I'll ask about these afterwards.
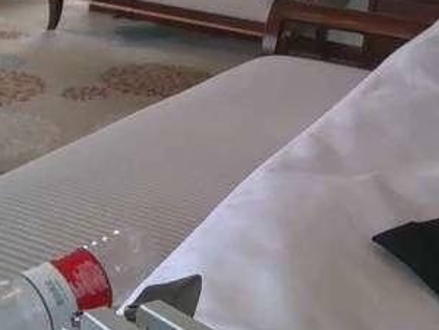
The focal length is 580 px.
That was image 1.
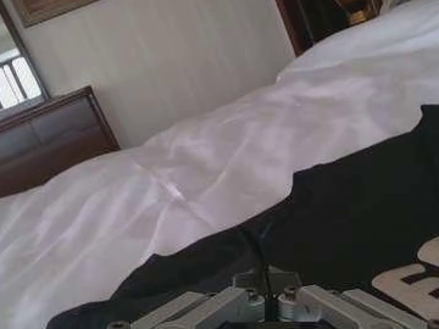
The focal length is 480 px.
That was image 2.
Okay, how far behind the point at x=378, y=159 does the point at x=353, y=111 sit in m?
Depth difference is 0.2 m.
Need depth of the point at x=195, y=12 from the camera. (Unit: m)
That's 3.5 m.
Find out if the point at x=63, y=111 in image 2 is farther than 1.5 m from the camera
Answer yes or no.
yes
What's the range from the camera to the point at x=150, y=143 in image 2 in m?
That's 1.3 m.
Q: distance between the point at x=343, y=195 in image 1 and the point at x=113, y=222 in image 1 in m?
About 0.4 m, straight-line.
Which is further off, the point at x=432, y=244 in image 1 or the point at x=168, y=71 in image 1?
That's the point at x=168, y=71 in image 1.
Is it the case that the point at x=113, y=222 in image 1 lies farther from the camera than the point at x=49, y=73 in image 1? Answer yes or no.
no
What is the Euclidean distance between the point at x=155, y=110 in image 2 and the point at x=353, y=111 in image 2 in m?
Roughly 2.9 m in a straight line.
